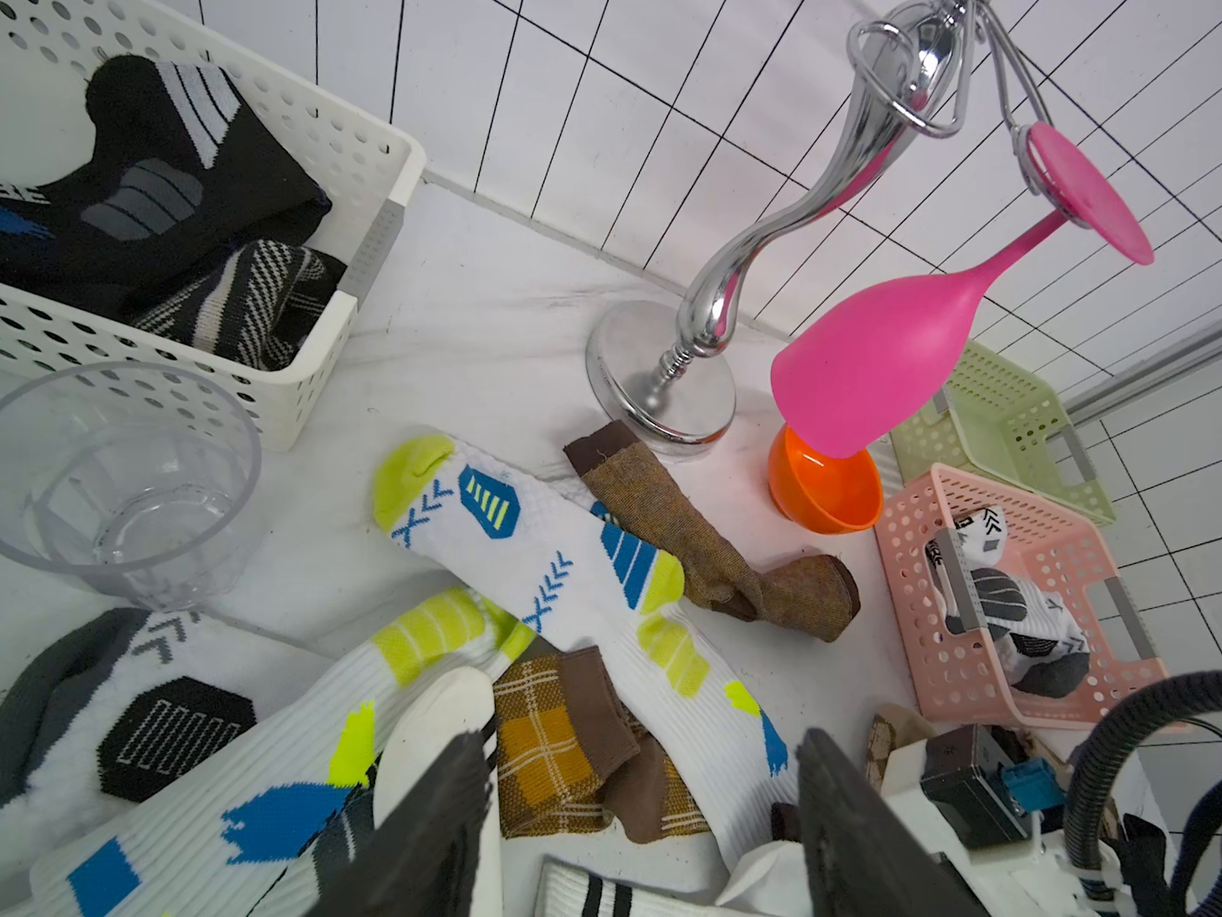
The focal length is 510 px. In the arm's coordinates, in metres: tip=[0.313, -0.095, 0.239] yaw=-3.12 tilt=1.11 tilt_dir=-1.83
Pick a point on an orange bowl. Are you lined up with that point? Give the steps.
Orange bowl: pixel (845, 491)
Going straight down, the gripper lands at: (413, 788)
Gap right in the image ≈ 0.330 m
Gap up in the image ≈ 0.224 m
Image right, in the arm's axes = (cos(yaw), sin(yaw)) = (cos(-3.12), sin(-3.12)) = (-1.000, -0.022)
Image up, in the arm's axes = (-sin(yaw), cos(yaw)) = (0.022, -1.000)
Move = gap right × image right + gap up × image up = 0.330 × (-1.000, -0.022) + 0.224 × (0.022, -1.000) = (-0.325, -0.231) m
Goal = tip + move = (0.313, -0.095) + (-0.325, -0.231) = (-0.012, -0.326) m
Length of the move = √((-0.325)² + (-0.231)²) = 0.399 m
Lined up (within 0.02 m)? 0.399 ≥ 0.02, so no
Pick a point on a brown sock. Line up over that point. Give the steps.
Brown sock: pixel (804, 597)
Going straight down, the gripper lands at: (413, 788)
Gap right in the image ≈ 0.261 m
Gap up in the image ≈ 0.121 m
Image right, in the arm's axes = (cos(yaw), sin(yaw)) = (cos(-3.12), sin(-3.12)) = (-1.000, -0.022)
Image up, in the arm's axes = (-sin(yaw), cos(yaw)) = (0.022, -1.000)
Move = gap right × image right + gap up × image up = 0.261 × (-1.000, -0.022) + 0.121 × (0.022, -1.000) = (-0.258, -0.127) m
Goal = tip + move = (0.313, -0.095) + (-0.258, -0.127) = (0.055, -0.222) m
Length of the move = √((-0.258)² + (-0.127)²) = 0.288 m
Already lined up (within 0.02 m)? 0.288 ≥ 0.02, so no
